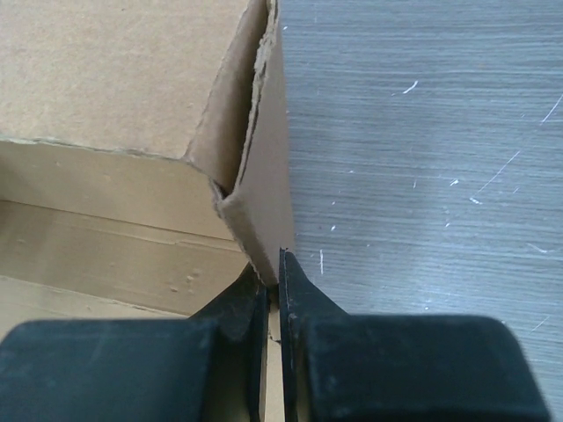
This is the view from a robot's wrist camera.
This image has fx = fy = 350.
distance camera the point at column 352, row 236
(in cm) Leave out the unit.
23.8

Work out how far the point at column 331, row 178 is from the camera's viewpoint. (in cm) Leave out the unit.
24.3

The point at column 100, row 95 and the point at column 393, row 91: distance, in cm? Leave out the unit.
21.9

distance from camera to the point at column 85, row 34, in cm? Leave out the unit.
7.6

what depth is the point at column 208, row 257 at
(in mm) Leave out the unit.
239

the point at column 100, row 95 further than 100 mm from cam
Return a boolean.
False

